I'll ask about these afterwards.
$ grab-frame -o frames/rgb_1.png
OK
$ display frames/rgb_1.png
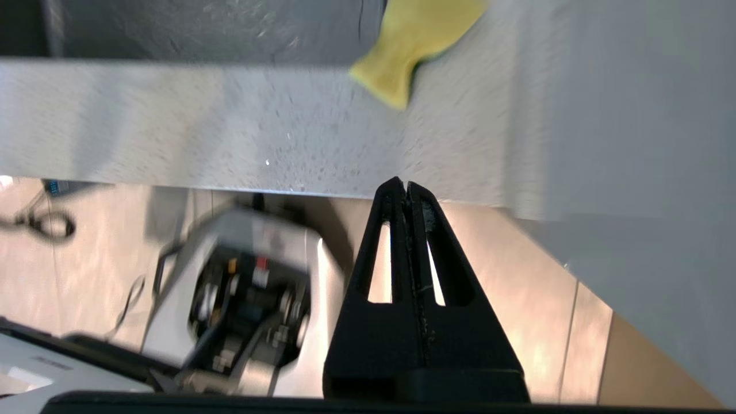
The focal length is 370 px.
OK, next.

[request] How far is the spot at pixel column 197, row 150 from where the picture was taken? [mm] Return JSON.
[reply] {"value_mm": 334}
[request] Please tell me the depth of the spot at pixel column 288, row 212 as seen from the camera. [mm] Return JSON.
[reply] {"value_mm": 1139}
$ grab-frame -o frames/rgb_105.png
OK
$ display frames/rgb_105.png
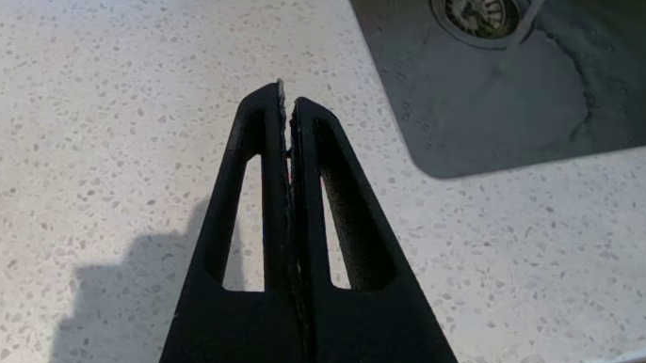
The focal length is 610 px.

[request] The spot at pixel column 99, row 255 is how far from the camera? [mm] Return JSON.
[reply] {"value_mm": 247}
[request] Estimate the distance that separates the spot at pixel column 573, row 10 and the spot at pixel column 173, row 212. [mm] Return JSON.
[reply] {"value_mm": 578}
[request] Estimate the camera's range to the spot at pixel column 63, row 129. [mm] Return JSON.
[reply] {"value_mm": 270}
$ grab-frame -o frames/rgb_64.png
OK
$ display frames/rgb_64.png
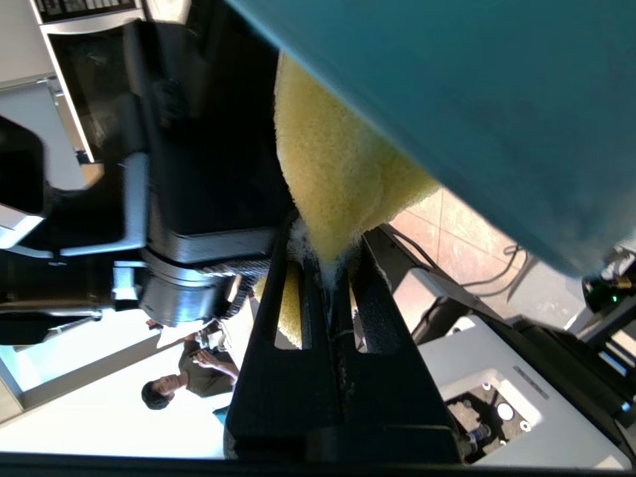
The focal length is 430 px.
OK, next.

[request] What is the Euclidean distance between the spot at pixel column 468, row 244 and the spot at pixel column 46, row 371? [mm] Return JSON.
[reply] {"value_mm": 3844}
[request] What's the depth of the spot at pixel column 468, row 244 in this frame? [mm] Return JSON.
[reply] {"value_mm": 1657}
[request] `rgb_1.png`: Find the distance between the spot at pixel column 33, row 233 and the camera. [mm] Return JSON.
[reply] {"value_mm": 1302}
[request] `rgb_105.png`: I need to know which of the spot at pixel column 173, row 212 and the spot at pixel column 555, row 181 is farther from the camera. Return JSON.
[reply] {"value": "spot at pixel column 555, row 181"}
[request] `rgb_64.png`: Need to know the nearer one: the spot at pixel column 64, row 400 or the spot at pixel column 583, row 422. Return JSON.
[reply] {"value": "spot at pixel column 583, row 422"}
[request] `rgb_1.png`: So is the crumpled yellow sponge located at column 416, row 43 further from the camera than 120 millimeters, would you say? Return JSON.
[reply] {"value": true}
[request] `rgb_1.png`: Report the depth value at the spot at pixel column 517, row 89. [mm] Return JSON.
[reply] {"value_mm": 293}
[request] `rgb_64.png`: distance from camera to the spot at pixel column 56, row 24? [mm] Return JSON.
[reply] {"value_mm": 1121}
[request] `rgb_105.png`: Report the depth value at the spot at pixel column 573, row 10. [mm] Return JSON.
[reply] {"value_mm": 695}
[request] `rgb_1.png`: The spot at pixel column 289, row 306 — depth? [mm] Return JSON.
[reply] {"value_mm": 1057}
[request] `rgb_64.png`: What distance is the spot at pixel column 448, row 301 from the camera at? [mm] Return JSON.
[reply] {"value_mm": 541}
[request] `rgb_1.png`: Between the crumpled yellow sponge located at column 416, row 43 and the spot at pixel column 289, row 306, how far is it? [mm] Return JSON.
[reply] {"value_mm": 912}
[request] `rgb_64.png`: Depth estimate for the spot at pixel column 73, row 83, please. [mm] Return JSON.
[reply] {"value_mm": 1274}
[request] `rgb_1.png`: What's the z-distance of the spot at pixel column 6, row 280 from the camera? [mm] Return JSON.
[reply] {"value_mm": 1341}
